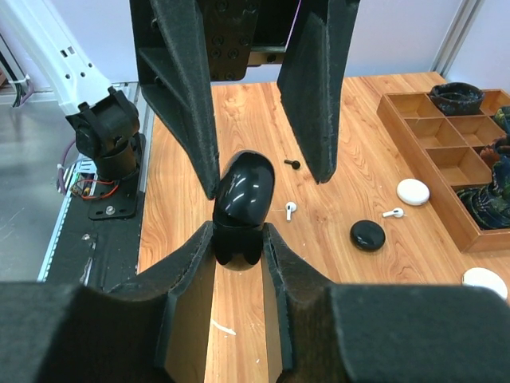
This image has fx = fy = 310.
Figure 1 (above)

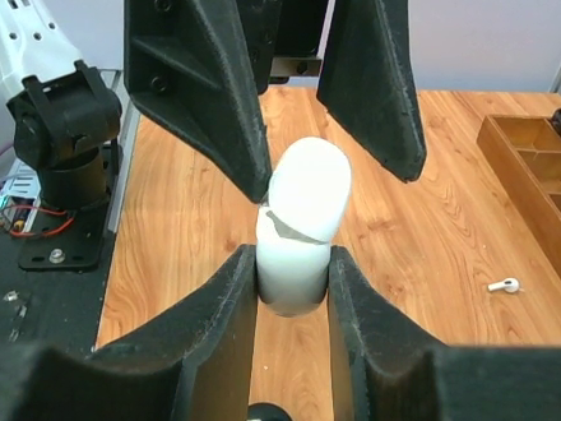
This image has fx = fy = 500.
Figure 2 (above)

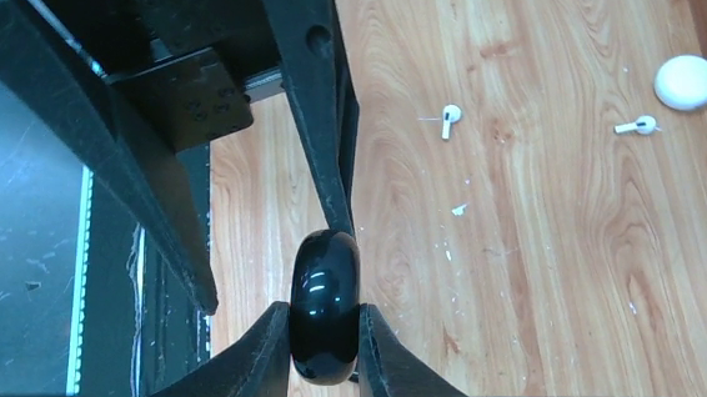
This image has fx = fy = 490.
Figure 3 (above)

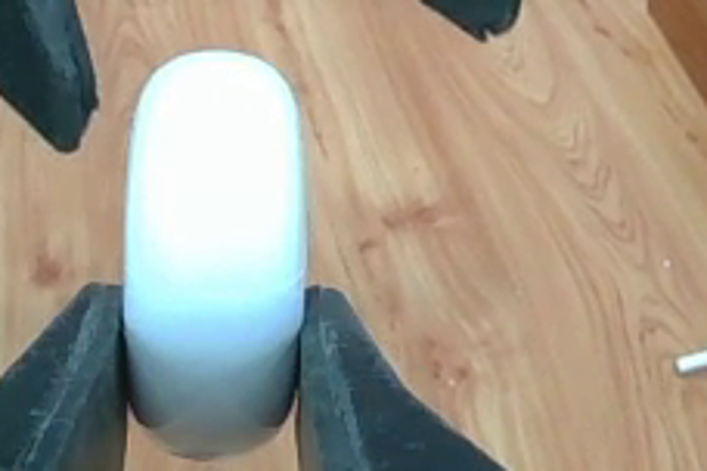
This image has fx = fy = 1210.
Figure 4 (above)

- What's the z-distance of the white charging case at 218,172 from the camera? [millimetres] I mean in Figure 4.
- ~129 mm.
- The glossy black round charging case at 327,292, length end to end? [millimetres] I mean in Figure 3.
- ~46 mm.
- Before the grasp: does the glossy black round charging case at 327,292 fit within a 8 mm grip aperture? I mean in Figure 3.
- Nope.
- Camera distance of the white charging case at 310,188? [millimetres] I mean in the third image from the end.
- ~130 mm.
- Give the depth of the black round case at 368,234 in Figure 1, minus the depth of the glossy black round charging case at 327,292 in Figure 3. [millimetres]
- 304 mm.
